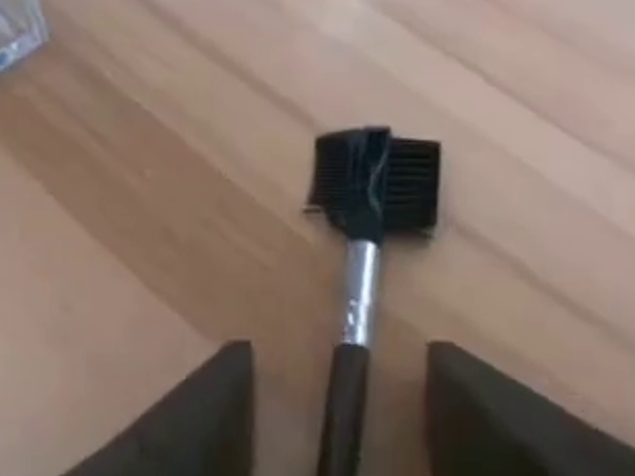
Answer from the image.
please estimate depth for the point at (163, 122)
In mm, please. Around 116 mm.
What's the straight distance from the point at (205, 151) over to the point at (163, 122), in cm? Approximately 1.0 cm.
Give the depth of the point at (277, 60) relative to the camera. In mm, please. I'd say 126 mm.
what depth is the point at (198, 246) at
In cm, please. I'd say 10.5 cm.
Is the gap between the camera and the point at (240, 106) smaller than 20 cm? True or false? True
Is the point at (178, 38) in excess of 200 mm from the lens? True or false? False
